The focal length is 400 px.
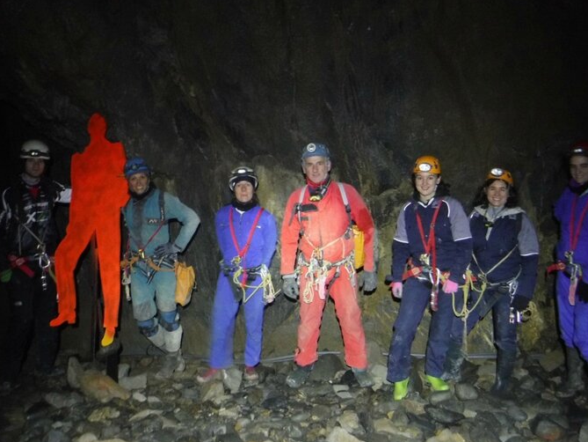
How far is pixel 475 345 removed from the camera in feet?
18.4

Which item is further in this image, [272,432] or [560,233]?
[560,233]

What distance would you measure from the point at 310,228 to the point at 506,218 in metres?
2.29

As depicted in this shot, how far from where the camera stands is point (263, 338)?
6.07m

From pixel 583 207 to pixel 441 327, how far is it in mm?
2081

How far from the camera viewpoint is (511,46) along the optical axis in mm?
4949

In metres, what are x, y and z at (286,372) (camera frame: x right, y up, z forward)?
(-0.10, -2.09, 5.49)

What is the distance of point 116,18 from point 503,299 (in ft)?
21.4

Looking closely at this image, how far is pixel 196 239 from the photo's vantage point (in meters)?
6.25

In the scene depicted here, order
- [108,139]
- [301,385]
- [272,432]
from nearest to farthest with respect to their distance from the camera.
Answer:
[272,432] → [301,385] → [108,139]

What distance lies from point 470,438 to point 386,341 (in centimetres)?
195

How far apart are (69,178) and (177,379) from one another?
418 centimetres

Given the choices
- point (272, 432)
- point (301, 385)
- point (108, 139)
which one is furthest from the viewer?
point (108, 139)

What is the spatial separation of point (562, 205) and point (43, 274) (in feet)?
22.3

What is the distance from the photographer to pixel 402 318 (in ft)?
15.4

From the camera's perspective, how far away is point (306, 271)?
496 centimetres

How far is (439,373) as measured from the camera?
473cm

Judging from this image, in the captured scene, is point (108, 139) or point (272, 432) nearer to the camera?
point (272, 432)

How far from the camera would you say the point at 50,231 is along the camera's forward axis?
5693 millimetres

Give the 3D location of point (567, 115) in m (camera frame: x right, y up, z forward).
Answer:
(3.78, 1.45, 5.41)

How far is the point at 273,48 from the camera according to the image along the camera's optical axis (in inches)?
210

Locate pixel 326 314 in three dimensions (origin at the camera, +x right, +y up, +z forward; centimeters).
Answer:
(50, -144, 610)

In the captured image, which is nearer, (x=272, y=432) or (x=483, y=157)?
(x=272, y=432)
